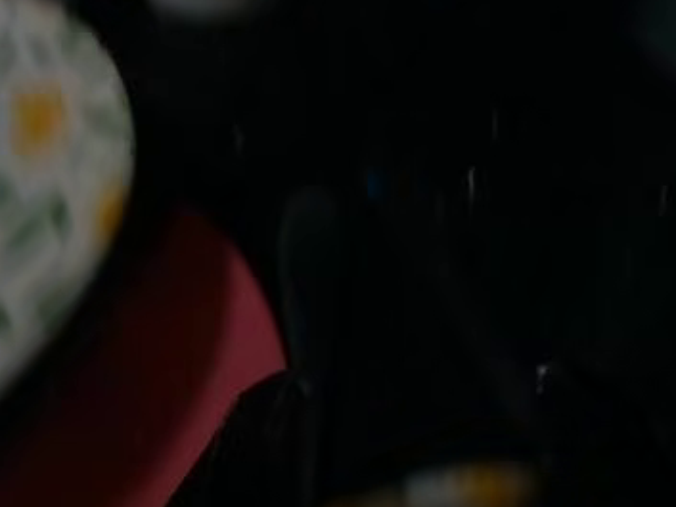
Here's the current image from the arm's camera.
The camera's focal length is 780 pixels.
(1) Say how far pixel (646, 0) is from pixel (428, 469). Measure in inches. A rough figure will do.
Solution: 9 in
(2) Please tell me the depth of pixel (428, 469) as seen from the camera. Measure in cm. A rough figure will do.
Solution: 19 cm
